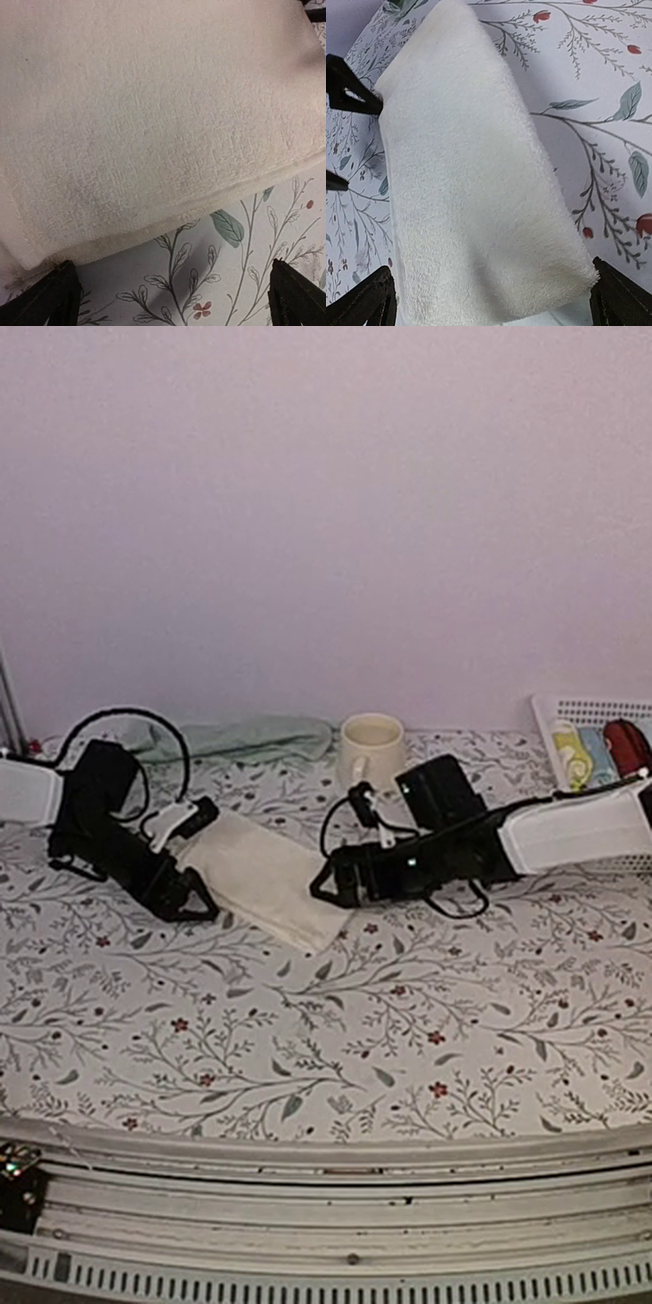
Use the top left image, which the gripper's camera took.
Laterally, the towel at (x=141, y=122) lies away from the gripper tips by 1.6cm left.
